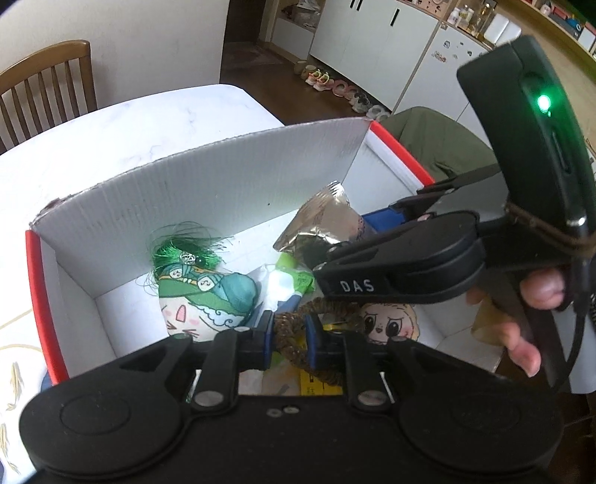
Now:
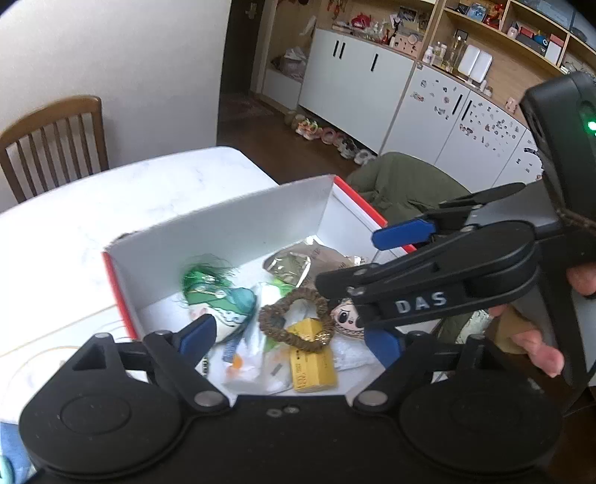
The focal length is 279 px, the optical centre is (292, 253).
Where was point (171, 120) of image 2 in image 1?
[170, 64]
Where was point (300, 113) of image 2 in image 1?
[310, 63]
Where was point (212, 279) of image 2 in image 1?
[193, 259]
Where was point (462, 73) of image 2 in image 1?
[488, 40]
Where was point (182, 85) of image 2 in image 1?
[183, 26]
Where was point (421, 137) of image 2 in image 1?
[439, 98]
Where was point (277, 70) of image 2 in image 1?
[288, 19]
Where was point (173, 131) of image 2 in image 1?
[171, 75]
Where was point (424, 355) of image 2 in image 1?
on the gripper
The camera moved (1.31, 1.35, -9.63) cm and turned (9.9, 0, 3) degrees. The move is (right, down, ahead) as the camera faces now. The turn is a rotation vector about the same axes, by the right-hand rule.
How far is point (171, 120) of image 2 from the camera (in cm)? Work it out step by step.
In image 1: (170, 64)
Lens distortion: too large to triangulate
Depth ≈ 105.4 cm
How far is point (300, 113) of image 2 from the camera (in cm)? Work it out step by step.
In image 1: (310, 63)
Lens distortion: too large to triangulate
Depth ≈ 238.3 cm
